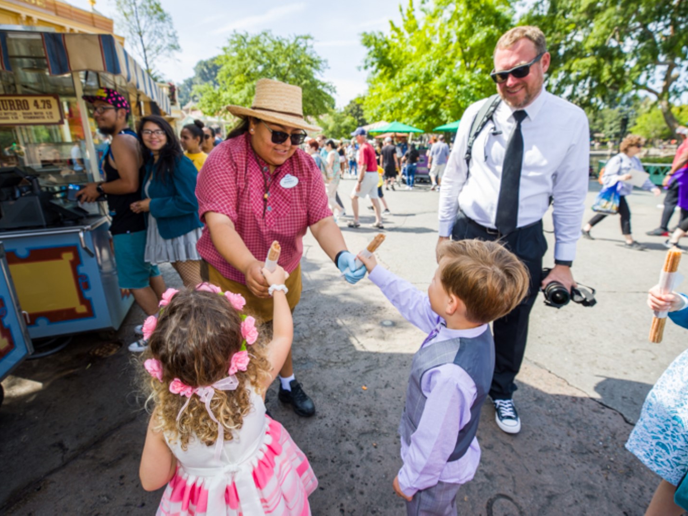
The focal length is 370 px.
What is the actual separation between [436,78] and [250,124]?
52.1 feet

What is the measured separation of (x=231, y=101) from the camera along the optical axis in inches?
983

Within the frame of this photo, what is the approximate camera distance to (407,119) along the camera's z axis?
683 inches

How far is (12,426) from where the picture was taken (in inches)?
93.9

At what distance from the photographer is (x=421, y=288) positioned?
14.4 feet

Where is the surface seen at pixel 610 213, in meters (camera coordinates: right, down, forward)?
(4.23, -0.71, 5.99)

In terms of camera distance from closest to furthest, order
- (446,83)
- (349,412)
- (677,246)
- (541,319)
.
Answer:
(349,412) < (541,319) < (677,246) < (446,83)

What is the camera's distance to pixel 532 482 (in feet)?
6.55

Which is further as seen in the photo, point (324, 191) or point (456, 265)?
point (324, 191)

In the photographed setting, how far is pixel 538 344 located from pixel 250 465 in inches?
114

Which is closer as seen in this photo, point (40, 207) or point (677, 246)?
point (40, 207)

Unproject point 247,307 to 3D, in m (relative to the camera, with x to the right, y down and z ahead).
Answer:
(-0.58, 0.30, 2.22)

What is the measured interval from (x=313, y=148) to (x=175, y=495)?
820 cm

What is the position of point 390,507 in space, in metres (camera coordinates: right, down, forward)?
(0.23, 1.25, 1.87)

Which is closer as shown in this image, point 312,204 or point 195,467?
point 195,467

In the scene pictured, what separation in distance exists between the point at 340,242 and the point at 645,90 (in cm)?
2301

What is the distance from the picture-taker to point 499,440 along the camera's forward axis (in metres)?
2.28

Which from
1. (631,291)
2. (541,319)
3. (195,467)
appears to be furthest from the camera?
(631,291)

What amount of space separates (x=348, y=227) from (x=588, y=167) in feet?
18.4

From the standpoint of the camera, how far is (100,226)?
3.25 m

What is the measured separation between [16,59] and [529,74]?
4259mm

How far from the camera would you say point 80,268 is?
118 inches

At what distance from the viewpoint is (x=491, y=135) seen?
216 cm
